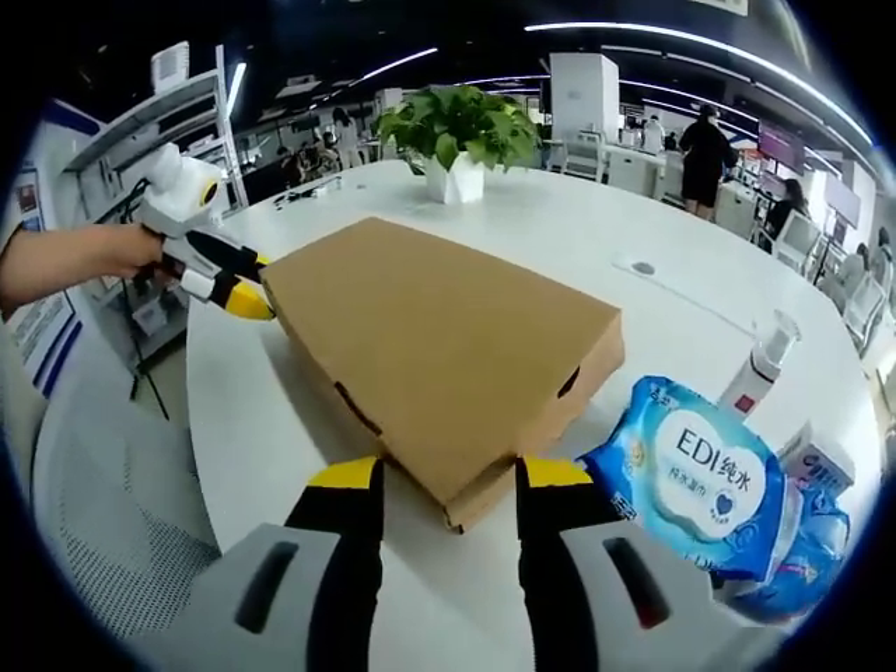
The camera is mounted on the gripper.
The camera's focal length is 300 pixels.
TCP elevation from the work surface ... 0.072 m.
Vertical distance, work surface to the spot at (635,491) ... 0.036 m.
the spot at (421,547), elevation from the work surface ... 0.000 m.
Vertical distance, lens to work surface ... 0.198 m.
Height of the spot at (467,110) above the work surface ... 0.223 m.
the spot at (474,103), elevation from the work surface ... 0.239 m.
